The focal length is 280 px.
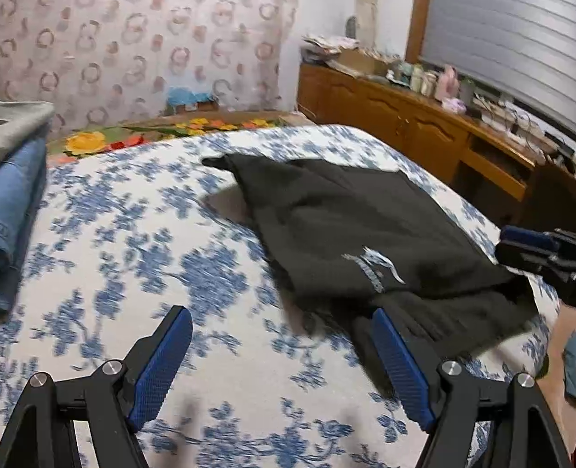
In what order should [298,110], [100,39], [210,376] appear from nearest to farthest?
[210,376] → [100,39] → [298,110]

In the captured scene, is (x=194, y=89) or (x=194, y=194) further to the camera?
(x=194, y=89)

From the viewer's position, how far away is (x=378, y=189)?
0.301m

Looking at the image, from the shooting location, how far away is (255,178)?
0.253 m

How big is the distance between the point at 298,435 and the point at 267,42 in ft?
7.187

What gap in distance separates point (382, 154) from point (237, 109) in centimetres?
180.0

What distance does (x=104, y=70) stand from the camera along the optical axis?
133.1 centimetres

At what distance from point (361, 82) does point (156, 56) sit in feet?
4.355

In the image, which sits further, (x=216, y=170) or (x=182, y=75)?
(x=182, y=75)

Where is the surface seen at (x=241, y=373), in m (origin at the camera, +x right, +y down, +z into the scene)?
(-0.026, 0.078, 0.144)

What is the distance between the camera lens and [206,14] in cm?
142.6

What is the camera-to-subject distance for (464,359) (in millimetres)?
161

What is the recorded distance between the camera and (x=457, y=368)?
0.066 meters

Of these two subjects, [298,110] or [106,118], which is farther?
[298,110]

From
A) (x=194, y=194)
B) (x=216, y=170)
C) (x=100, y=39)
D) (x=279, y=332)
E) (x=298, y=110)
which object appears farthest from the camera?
(x=298, y=110)

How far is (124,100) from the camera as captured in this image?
1.530 m

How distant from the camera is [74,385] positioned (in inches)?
2.27

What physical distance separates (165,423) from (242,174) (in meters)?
0.208

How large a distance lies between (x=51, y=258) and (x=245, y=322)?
0.176 m

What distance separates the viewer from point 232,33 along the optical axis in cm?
158.6

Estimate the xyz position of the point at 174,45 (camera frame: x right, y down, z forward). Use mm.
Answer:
(-739, -1249, 1476)

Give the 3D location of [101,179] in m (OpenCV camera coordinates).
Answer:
(-0.214, -0.065, 0.275)

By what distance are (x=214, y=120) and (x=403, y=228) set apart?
1213 mm
